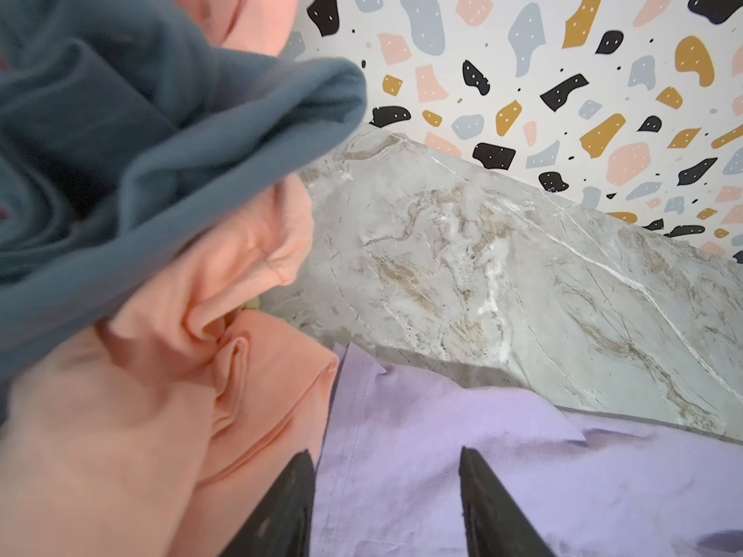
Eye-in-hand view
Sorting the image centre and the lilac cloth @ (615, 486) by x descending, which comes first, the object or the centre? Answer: The object.
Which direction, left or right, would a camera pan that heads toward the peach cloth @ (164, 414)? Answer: Left.
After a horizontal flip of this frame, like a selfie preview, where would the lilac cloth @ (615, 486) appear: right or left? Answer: Left.
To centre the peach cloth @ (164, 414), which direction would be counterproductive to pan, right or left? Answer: Right.
